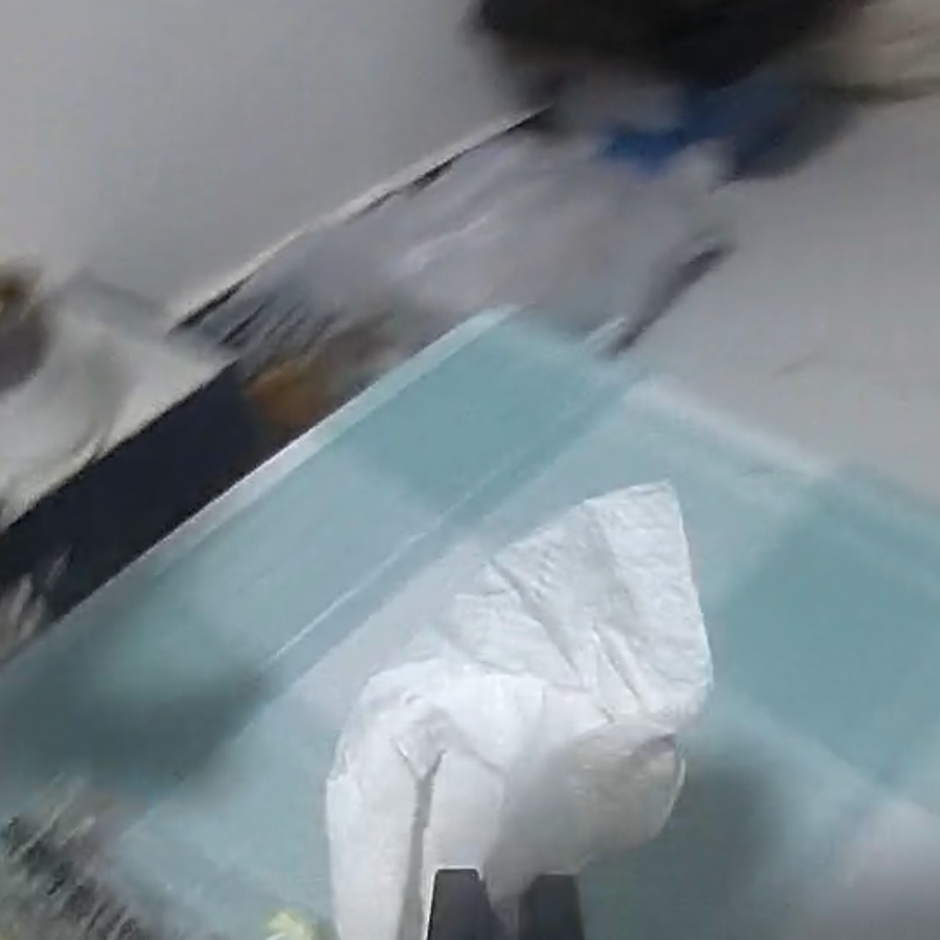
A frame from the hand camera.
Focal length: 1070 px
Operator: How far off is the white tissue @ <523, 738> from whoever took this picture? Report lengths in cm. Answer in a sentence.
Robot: From the lens, the white tissue @ <523, 738> is about 13.3 centimeters away.
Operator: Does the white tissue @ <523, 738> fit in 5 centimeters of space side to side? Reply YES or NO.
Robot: YES
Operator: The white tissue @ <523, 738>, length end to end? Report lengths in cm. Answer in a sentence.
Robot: The estimated length of the white tissue @ <523, 738> is 5.7 centimeters.
